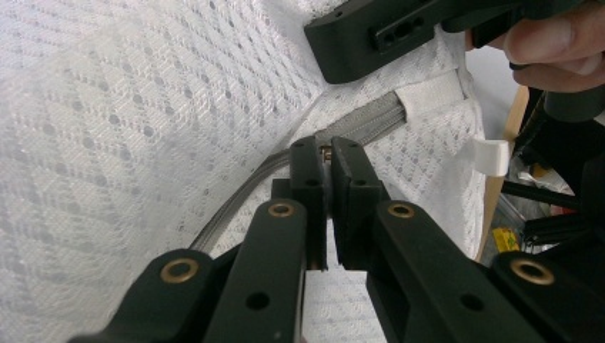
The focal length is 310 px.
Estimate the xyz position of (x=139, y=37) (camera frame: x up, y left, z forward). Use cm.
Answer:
(5.4, 6.6, 12.5)

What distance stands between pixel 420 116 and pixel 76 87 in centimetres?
15.4

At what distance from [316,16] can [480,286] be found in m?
0.138

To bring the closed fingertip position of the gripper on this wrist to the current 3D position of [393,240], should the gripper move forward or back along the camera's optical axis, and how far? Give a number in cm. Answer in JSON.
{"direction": "back", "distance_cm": 4.7}

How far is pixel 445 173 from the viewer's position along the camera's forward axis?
0.169 metres

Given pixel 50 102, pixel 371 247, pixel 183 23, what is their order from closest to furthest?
pixel 371 247 → pixel 50 102 → pixel 183 23

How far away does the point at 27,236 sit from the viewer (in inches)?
3.56

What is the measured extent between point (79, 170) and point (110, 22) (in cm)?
6.4

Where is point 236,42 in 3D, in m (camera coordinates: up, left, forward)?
(0.058, 0.030, 0.139)

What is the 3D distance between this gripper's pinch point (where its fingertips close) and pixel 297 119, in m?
0.046

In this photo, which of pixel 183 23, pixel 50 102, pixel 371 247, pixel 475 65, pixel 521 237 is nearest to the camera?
pixel 371 247

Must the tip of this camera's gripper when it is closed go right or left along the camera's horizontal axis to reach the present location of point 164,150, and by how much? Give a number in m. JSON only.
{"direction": "left", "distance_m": 0.062}

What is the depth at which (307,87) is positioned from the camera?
0.151m

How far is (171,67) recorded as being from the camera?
0.411 feet

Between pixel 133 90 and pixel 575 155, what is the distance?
5.376 feet

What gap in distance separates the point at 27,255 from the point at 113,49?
78mm

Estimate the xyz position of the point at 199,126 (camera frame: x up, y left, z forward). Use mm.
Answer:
(18, 42, 124)

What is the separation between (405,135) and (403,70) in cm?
3.4

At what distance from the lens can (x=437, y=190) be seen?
16.7cm

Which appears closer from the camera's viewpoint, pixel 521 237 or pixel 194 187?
pixel 194 187

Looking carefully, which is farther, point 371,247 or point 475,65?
point 475,65

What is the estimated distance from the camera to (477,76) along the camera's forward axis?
0.252 metres

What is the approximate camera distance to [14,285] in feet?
0.282

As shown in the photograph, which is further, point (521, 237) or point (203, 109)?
point (521, 237)

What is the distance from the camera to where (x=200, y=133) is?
124 mm

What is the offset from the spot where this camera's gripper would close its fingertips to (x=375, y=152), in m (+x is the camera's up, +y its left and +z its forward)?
(0.012, -0.027, 0.045)

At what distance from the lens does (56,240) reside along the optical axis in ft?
0.306
